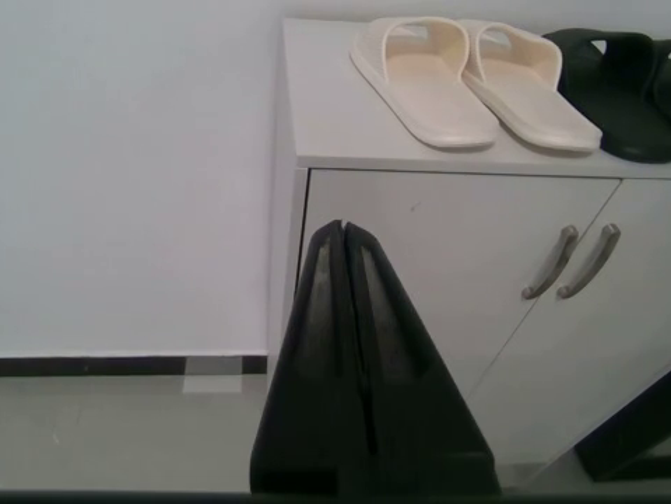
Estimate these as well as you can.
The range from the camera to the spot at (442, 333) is 0.40 m.
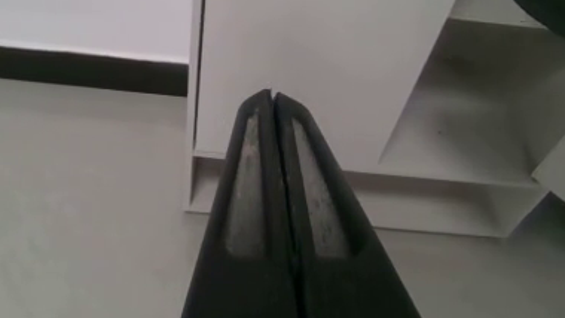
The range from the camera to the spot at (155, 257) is 0.53 m.
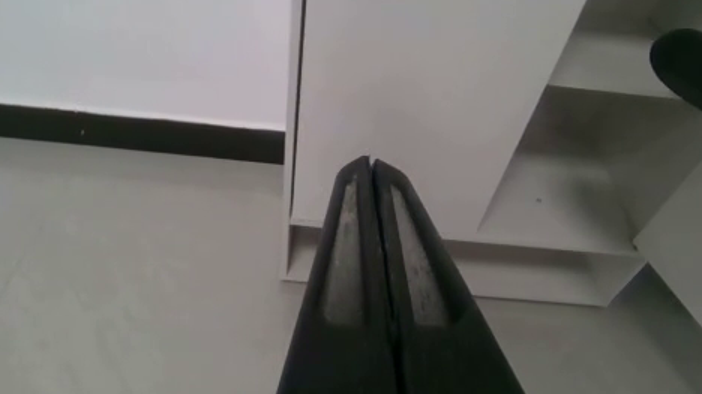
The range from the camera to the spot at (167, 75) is 0.61 m.
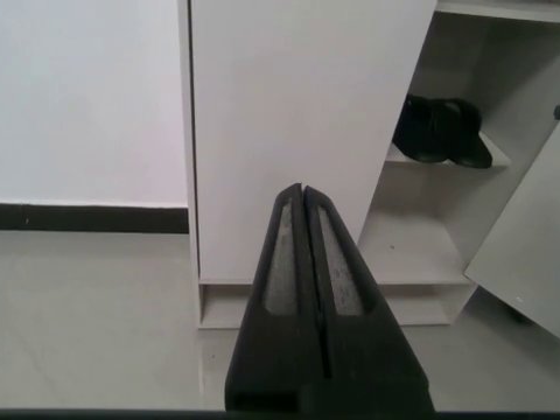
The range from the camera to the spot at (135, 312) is 0.56 m.
